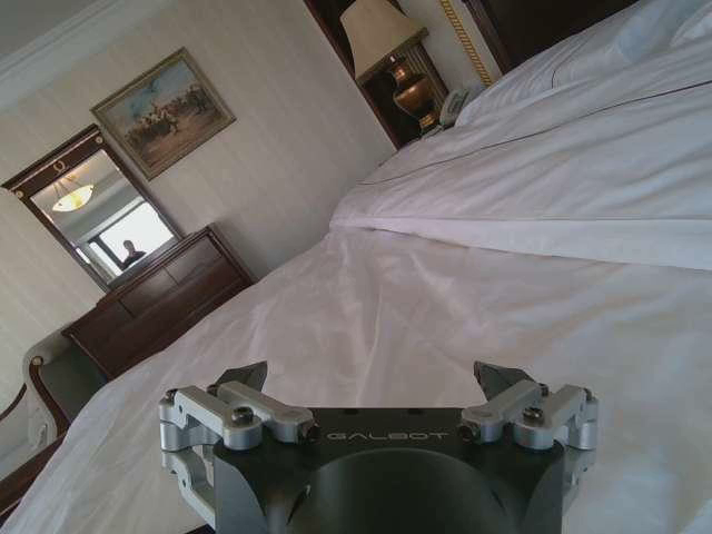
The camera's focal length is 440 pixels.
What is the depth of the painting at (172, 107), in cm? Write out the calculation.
Physical size ≈ 78.5 cm
Edges: (120, 144), (209, 82)
Size in the image = √((209 - 120)² + (144 - 82)²) = 108 px
Depth = focal length × physical size / size in the image = 440 × 78.5 / 108 = 319.8 cm
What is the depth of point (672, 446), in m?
0.248
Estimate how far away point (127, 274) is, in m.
3.230
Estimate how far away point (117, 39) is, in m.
3.036
